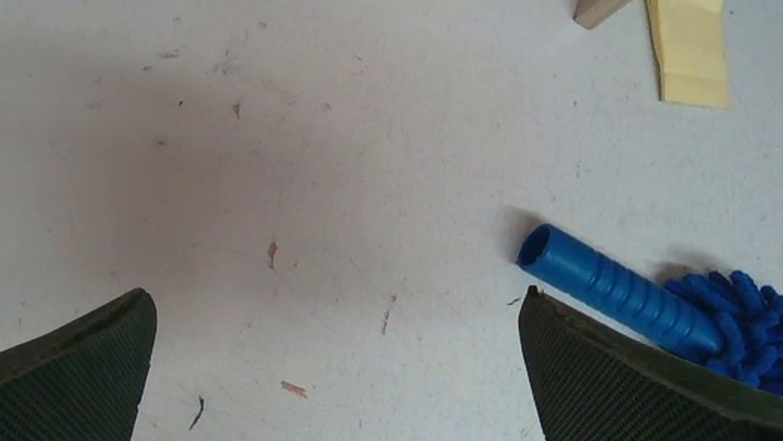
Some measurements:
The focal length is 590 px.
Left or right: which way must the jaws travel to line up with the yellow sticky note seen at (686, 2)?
That's right.

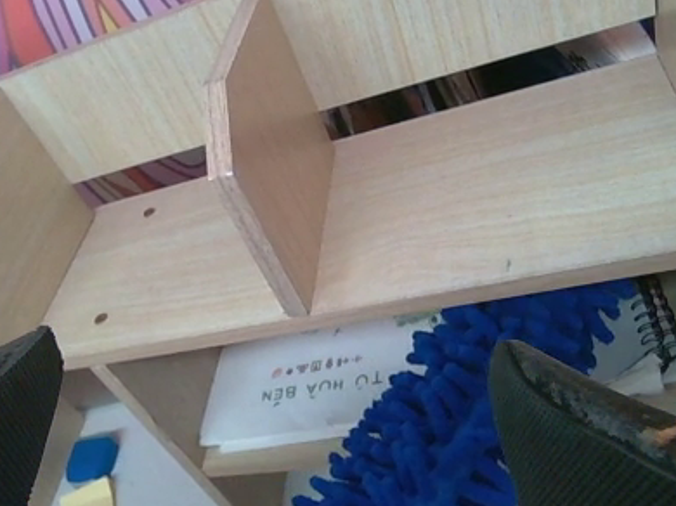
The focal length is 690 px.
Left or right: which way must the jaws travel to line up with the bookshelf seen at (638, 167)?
That's right.

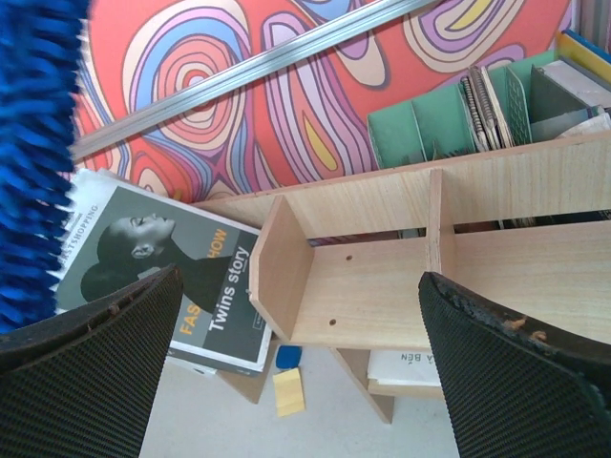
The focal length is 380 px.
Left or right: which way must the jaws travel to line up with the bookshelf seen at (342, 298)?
That's right.

